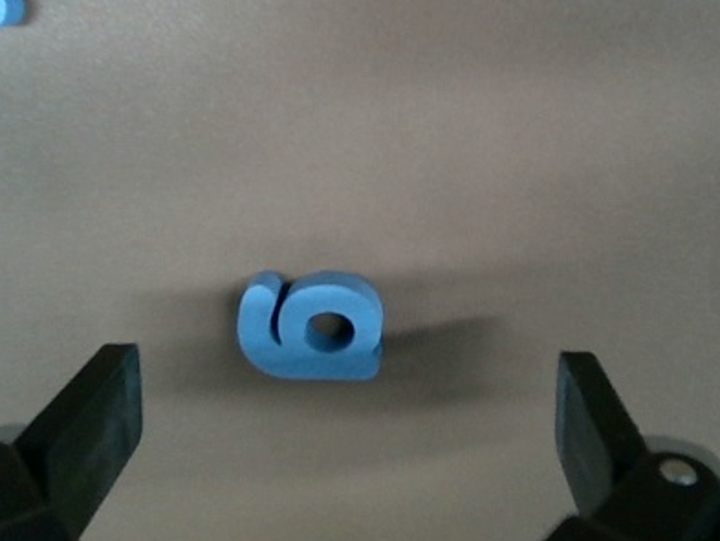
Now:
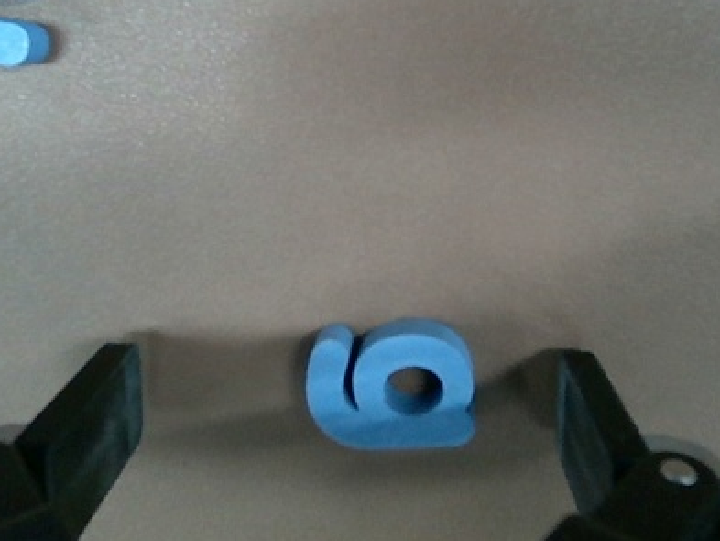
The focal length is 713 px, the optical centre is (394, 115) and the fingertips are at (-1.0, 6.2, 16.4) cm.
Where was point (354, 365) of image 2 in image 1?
[280, 307]
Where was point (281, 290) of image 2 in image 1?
[223, 238]
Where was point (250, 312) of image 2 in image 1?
[193, 256]
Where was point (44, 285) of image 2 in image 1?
[11, 221]
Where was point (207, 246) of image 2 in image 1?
[158, 197]
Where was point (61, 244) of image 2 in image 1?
[27, 186]
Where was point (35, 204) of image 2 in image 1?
[6, 150]
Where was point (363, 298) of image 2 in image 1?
[293, 250]
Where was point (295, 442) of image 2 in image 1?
[227, 365]
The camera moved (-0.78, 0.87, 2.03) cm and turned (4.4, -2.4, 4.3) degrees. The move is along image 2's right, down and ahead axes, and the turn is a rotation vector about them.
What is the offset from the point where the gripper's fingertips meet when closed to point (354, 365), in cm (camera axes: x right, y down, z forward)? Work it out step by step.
In image 1: (280, 307)
Lens distortion: small
With the camera's turn undone = (280, 307) rotated by (-4.4, 2.4, -4.3) degrees = (325, 373)
Parallax in x = 325 - 354 = -29 px
Pixels from centre = 325 - 394 = -69 px
Depth = (focal length · move right - pixels from centre · move ahead) / parallax = (713 · (-0.78) - (-69) · 2.03) / (-29) = (-556.14 - (-140.07)) / (-29) = -416.07 / (-29) = 14.3 cm
Right of the camera = (x - centre x) · depth / focal length = (354 - 394) · 14.3 / 713 = -0.8 cm
Down from the camera = (y - centre y) · depth / focal length = (365 - 115) · 14.3 / 713 = 5.0 cm
From the fingertips = (right, down, depth) - fingertips = (-0.8, 5.0, 14.3) - (-1.0, 6.2, 16.4) = (0.2, -1.2, -2.1) cm
Would closing now pinch that exact spot? maybe
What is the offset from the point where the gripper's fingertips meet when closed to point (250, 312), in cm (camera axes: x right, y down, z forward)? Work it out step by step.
In image 1: (193, 256)
Lens distortion: small
With the camera's turn undone = (193, 256) rotated by (-4.4, 2.4, -4.3) degrees = (235, 326)
Parallax in x = 235 - 250 = -15 px
Pixels from centre = 235 - 394 = -159 px
Depth = (focal length · move right - pixels from centre · move ahead) / parallax = (713 · (-0.78) - (-159) · 2.03) / (-15) = (-556.14 - (-322.77)) / (-15) = -233.37 / (-15) = 15.6 cm
Right of the camera = (x - centre x) · depth / focal length = (250 - 394) · 15.6 / 713 = -3.2 cm
Down from the camera = (y - centre y) · depth / focal length = (312 - 115) · 15.6 / 713 = 4.3 cm
From the fingertips = (right, down, depth) - fingertips = (-3.2, 4.3, 15.6) - (-1.0, 6.2, 16.4) = (-2.2, -1.9, -0.8) cm
Would closing now pinch that exact spot? no
